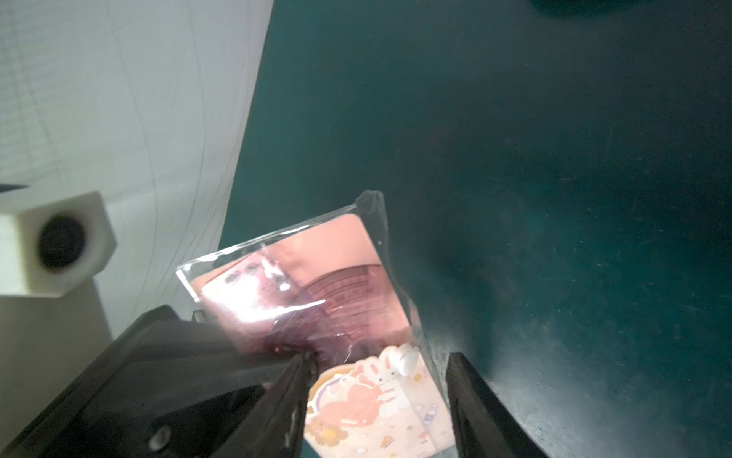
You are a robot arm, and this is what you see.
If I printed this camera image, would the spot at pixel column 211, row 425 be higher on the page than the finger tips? no
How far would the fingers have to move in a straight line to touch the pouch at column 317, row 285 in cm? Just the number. 4.3
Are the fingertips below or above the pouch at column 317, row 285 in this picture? below
